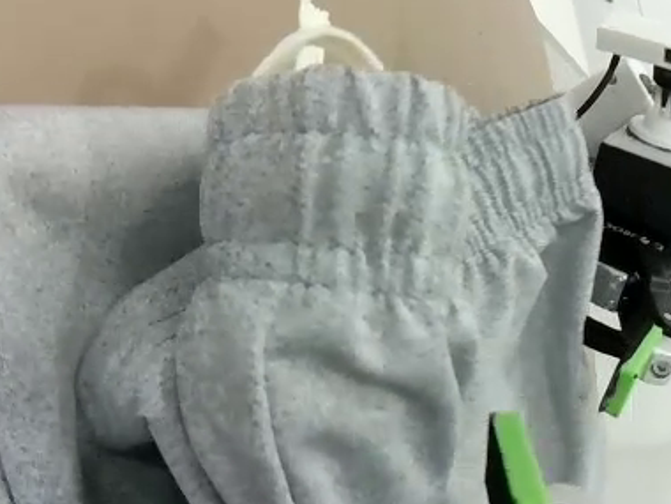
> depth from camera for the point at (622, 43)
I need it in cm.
~27.0 cm
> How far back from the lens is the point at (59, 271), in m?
~0.117 m
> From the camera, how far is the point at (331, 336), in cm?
~9.9 cm
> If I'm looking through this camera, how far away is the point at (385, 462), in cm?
~9.9 cm
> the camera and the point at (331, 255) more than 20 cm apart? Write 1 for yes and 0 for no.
0
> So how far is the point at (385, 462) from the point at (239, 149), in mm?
~58 mm
